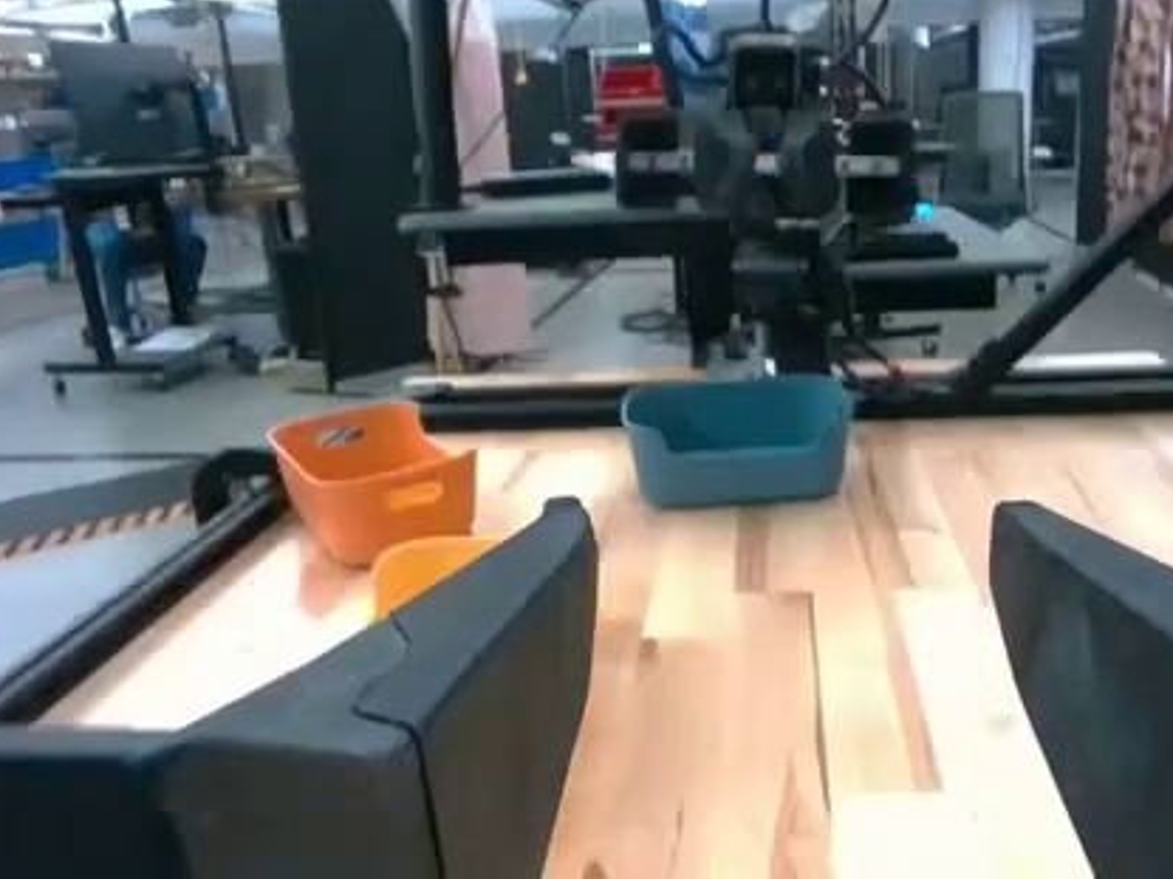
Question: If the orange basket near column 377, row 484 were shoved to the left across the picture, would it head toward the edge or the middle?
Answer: the edge

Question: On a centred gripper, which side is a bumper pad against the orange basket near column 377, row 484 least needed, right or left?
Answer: right

